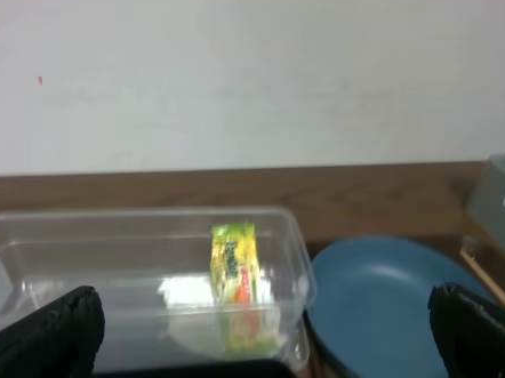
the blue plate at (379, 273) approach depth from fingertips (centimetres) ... 28.9
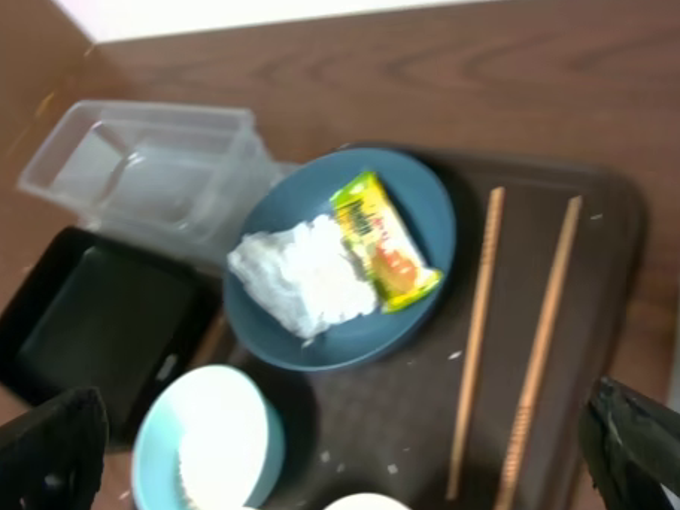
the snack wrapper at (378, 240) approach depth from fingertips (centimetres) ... 30.0
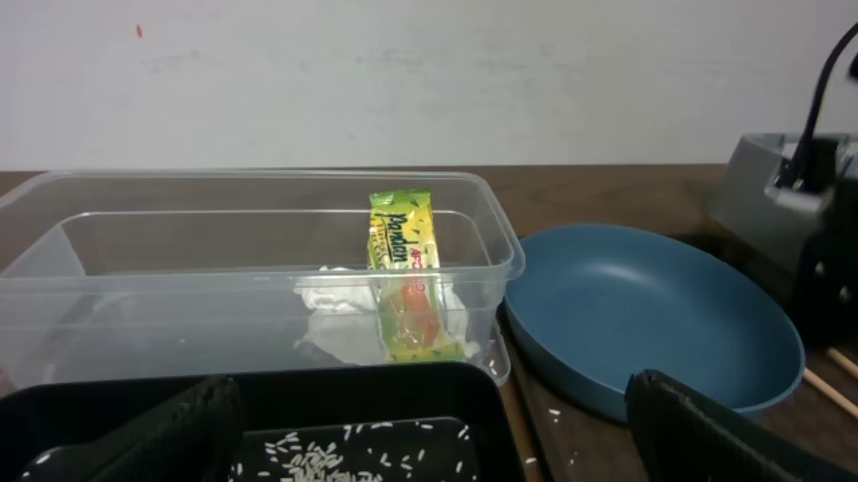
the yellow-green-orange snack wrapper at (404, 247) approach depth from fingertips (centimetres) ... 21.0
